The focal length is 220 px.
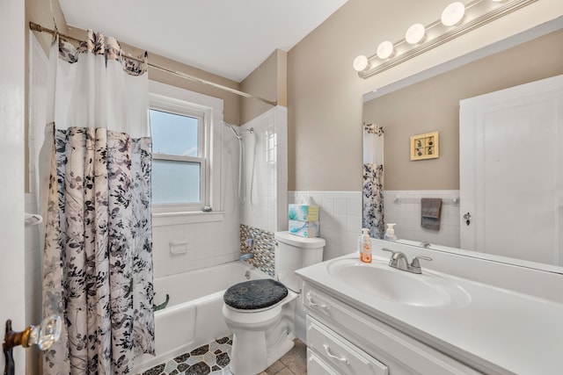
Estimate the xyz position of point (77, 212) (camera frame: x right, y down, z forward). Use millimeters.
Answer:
(-1054, 132, 1145)

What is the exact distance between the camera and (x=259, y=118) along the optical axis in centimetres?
217

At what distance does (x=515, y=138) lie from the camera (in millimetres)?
827

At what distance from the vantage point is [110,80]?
1266mm

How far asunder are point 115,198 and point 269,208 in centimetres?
114

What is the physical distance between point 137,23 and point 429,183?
2229 millimetres

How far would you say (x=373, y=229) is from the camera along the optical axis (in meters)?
1.30

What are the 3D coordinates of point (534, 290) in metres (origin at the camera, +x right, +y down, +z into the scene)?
(0.90, 0.37, 0.78)

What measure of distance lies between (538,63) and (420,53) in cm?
45

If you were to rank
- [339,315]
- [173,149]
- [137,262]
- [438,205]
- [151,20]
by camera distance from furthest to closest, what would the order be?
1. [173,149]
2. [151,20]
3. [137,262]
4. [438,205]
5. [339,315]

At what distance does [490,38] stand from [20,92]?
153 centimetres

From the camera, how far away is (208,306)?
62.7 inches

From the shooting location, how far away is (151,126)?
2105 millimetres

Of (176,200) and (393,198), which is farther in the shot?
(176,200)

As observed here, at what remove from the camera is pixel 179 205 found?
7.27 ft

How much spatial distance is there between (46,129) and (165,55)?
1315mm

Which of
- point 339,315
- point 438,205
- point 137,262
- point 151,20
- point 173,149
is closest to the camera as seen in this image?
point 339,315

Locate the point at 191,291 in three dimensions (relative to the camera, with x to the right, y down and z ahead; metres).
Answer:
(-0.86, 0.99, 2.12)

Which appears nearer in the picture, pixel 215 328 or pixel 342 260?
pixel 342 260

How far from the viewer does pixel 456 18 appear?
0.95 m

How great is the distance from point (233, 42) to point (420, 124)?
160 cm

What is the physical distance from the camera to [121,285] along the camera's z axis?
125 centimetres

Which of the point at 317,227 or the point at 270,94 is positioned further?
the point at 270,94
